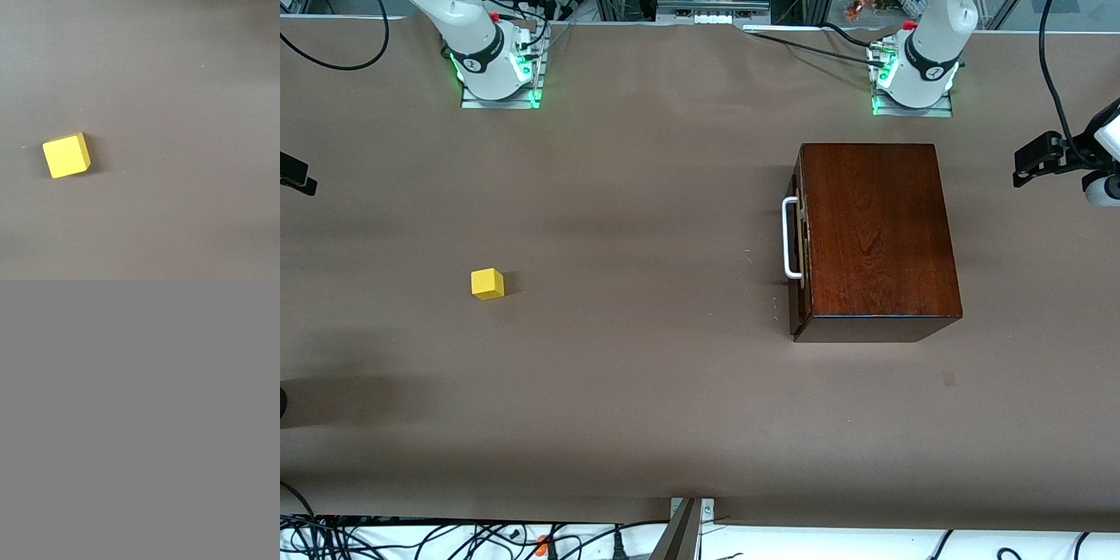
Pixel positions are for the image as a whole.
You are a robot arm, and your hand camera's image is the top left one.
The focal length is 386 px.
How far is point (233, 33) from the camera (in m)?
0.523
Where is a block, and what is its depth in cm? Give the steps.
Position in the image: (68, 156)
Endpoints: (62, 137), (73, 175)
Apparent span = sqrt((73 - 62)**2 + (175 - 137)**2) = 40 px
Physical span ~ 5.2 cm
Distance from the camera = focal length * physical span / apparent span = 386 * 5.2 / 40 = 50.2 cm
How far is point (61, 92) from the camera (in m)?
0.546
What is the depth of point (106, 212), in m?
0.588
